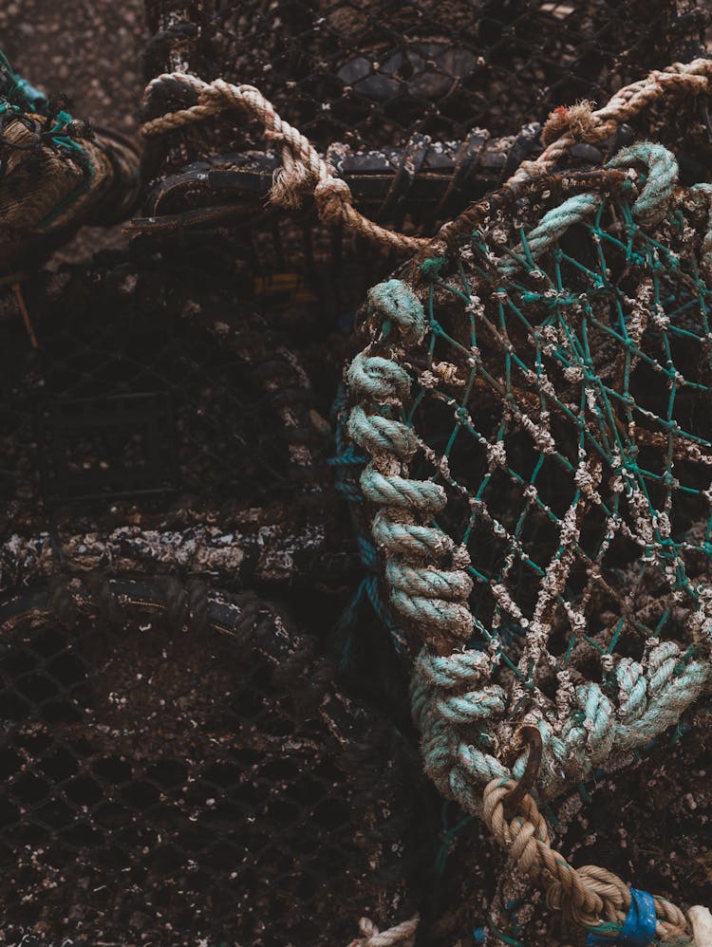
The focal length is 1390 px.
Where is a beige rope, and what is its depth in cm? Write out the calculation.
Location: (292, 157)
Edges: (164, 75), (412, 251)
Apparent span = √((412 − 164)² + (251 − 75)²) = 304 px
Actual span ≈ 17.0 cm
Distance = focal length × actual span ÷ apparent span = 1390 × 17.0 ÷ 304 = 77.7 cm
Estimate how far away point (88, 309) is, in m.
0.871
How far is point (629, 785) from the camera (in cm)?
79.6
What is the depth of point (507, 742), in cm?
71.2
